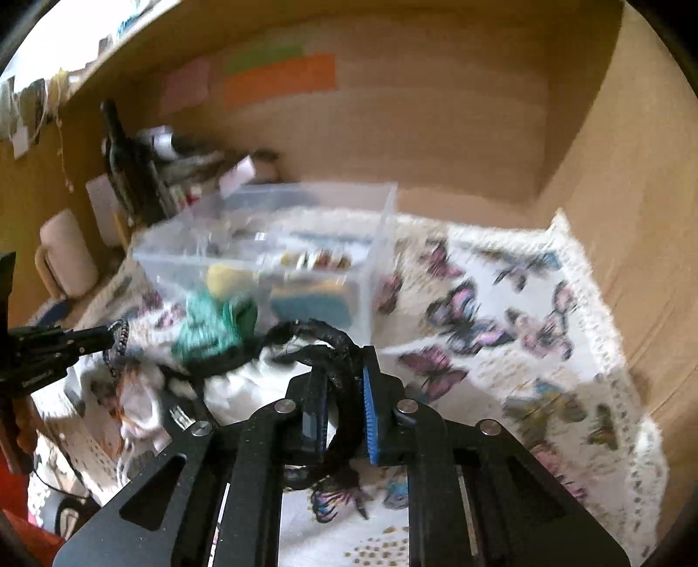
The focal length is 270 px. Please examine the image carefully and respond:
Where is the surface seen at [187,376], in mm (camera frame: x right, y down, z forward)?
(-118, 66, 171)

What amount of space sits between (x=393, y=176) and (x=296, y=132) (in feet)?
0.543

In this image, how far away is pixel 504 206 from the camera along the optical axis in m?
0.351

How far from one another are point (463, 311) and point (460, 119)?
26.0 centimetres

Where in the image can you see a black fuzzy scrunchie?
[332, 345]

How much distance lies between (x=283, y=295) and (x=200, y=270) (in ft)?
0.255

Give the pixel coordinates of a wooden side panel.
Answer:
(633, 218)

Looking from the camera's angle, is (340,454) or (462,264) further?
(462,264)

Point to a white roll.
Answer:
[70,253]

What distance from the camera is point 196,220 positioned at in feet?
1.014

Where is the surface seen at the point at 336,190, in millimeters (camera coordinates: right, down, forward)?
(-9, -110, 289)

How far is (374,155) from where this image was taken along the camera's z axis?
362 mm

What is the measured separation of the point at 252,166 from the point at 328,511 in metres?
0.403

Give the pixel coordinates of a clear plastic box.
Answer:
[279,244]

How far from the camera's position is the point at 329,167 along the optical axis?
392 millimetres

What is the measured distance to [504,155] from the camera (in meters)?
0.299

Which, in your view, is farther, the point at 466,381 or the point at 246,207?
the point at 246,207

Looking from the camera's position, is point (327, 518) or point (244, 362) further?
point (244, 362)

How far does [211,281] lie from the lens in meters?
0.207

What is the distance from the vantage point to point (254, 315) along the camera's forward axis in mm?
201

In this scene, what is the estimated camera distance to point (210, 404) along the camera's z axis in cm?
16.2
